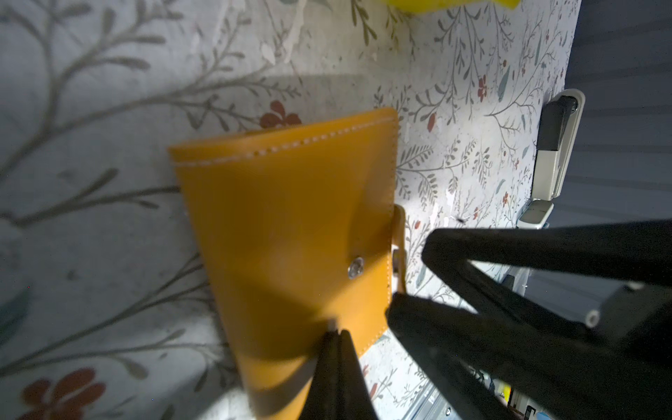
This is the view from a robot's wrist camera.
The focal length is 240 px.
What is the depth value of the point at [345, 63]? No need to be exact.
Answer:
0.09 metres
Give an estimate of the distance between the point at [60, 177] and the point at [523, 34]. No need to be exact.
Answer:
0.33 metres
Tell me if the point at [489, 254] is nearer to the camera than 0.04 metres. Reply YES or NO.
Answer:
NO
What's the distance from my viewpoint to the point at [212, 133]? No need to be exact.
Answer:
0.07 metres
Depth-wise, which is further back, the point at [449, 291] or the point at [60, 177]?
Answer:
The point at [449, 291]
